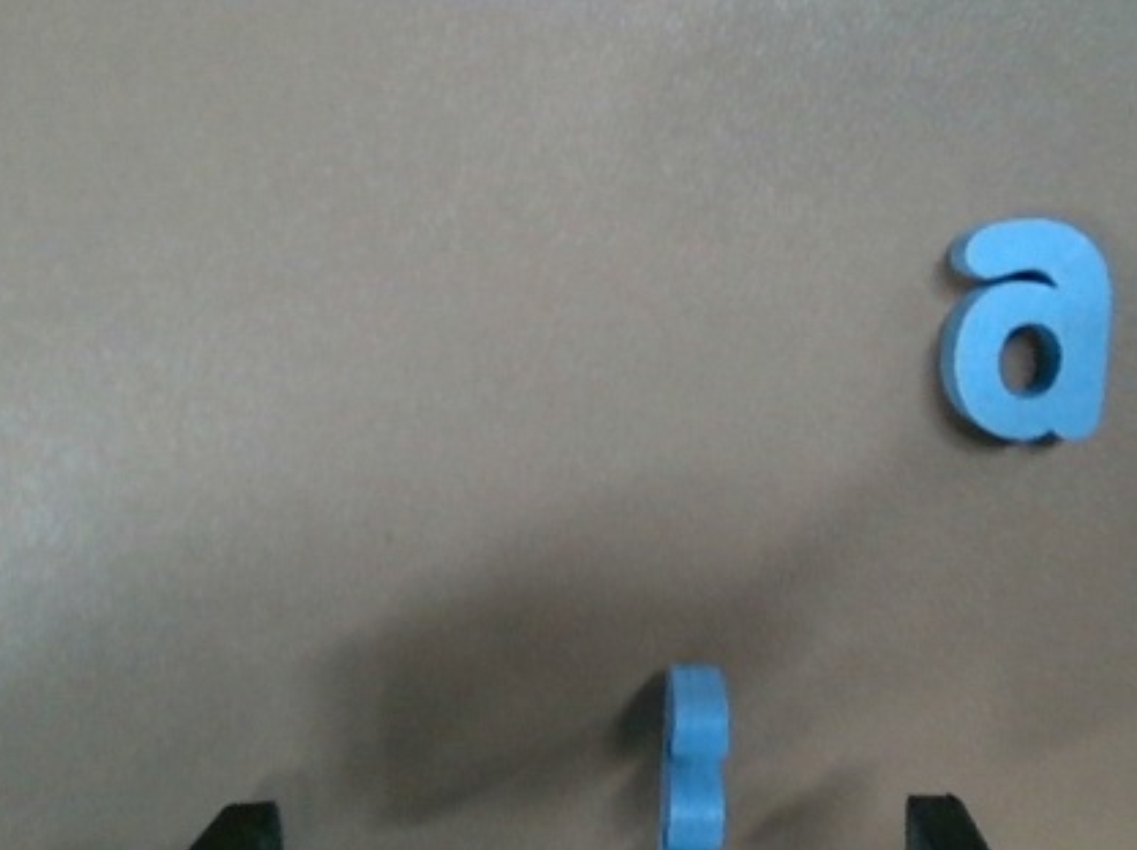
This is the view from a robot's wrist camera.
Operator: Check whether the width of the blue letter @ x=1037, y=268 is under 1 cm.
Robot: Nope.
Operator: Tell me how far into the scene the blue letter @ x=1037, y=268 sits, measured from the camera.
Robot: Approximately 15.8 cm.
